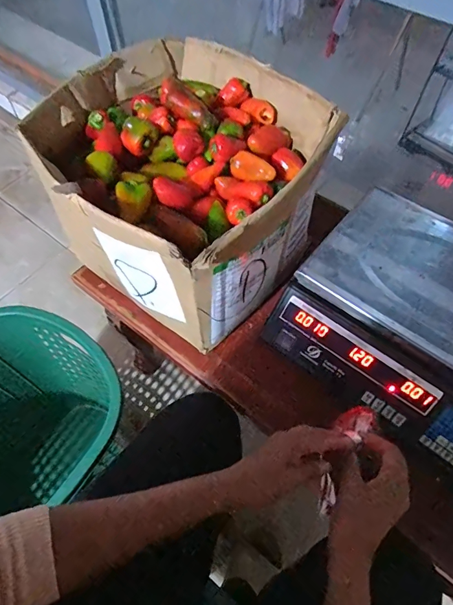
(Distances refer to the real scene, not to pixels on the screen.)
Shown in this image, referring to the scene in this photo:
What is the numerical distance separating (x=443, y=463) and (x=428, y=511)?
0.213 feet

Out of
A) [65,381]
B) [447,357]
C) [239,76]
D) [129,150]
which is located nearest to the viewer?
[447,357]

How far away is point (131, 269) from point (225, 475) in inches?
11.19

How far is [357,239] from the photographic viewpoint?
0.614 metres

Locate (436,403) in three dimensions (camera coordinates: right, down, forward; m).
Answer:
(0.275, 0.132, 0.526)

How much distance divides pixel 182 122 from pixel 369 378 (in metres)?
0.464

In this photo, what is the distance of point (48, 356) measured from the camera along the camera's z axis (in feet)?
2.679

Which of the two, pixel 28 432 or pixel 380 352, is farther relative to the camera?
pixel 28 432

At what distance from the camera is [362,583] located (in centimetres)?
38.6

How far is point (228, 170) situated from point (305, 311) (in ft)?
0.776

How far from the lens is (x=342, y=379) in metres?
0.584

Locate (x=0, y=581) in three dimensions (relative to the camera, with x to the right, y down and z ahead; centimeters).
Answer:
(-17.2, 21.1, 30.5)

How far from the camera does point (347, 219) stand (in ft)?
2.092

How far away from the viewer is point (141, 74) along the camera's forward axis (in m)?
0.667

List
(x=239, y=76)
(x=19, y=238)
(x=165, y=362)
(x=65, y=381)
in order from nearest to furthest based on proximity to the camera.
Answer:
1. (x=239, y=76)
2. (x=65, y=381)
3. (x=165, y=362)
4. (x=19, y=238)

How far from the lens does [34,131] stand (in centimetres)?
53.7

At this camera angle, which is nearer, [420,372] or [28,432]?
[420,372]

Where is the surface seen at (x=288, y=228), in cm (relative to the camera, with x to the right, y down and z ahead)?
(8.5, -10.1, 54.5)

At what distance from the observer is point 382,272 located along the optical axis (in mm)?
586

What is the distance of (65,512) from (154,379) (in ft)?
2.322

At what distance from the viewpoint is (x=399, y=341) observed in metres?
0.550

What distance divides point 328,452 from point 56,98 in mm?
593

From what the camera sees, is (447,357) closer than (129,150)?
Yes
